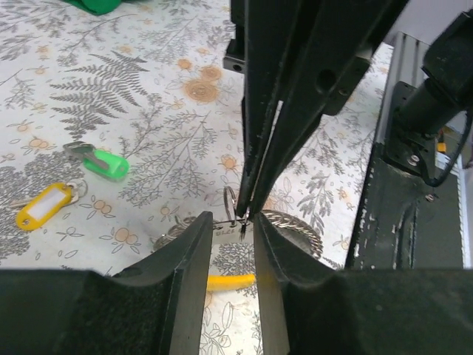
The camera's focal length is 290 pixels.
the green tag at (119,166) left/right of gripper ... left
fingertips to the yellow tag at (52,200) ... 185mm
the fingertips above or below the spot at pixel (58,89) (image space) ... below
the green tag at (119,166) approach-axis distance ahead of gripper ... 103mm
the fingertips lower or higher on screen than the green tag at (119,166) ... lower
